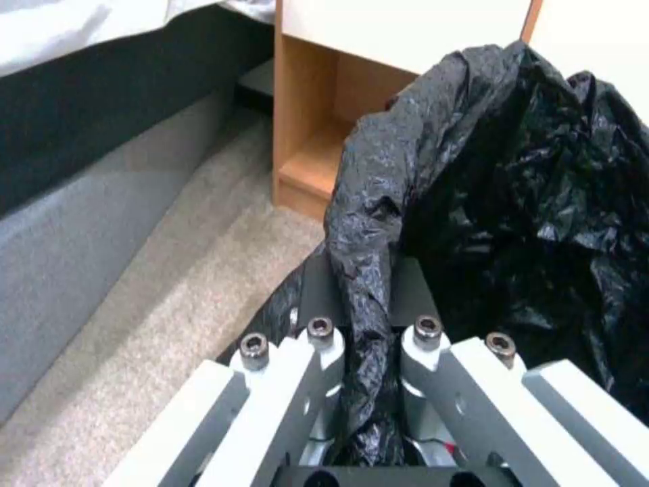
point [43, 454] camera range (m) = 0.380
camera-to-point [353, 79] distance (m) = 0.843
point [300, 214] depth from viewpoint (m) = 0.730
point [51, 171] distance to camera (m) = 0.369
